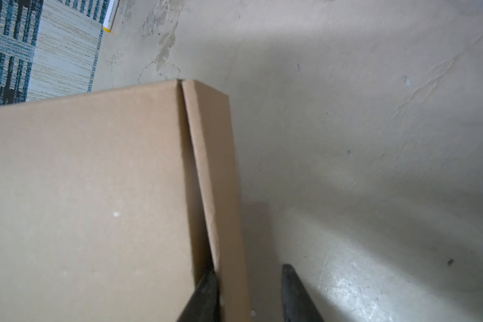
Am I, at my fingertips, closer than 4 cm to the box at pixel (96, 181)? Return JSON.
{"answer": false}
